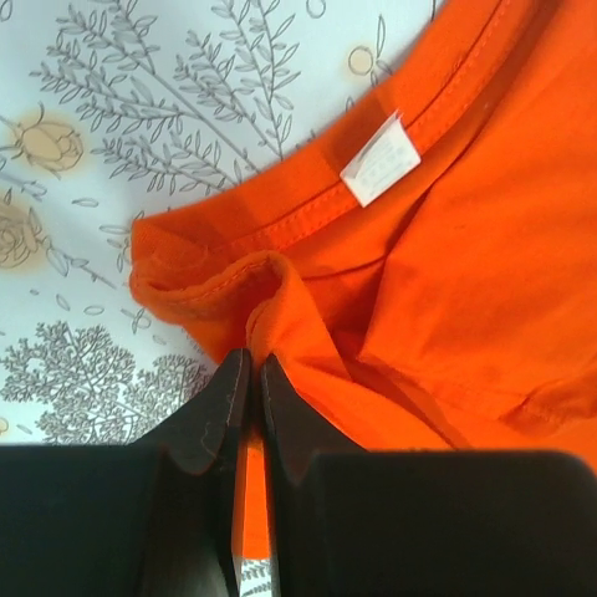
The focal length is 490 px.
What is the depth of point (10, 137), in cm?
15.9
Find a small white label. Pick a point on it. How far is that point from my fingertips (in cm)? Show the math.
Where the fingertips would meet: pixel (251, 362), depth: about 14.9 cm
Small white label: pixel (388, 156), depth: about 16.6 cm
Forward = object depth - fingertip depth = 16.6 - 14.9 = 1.7 cm
Right of the fingertips: about 4.6 cm
Down from the fingertips: about -6.8 cm
Straight-line distance = sqrt(forward^2 + right^2 + down^2) = sqrt(1.7^2 + 4.6^2 + (-6.8)^2) = 8.4 cm
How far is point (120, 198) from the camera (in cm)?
17.4
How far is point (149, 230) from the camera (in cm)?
17.7
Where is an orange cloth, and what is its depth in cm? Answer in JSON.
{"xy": [480, 310], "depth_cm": 20.2}
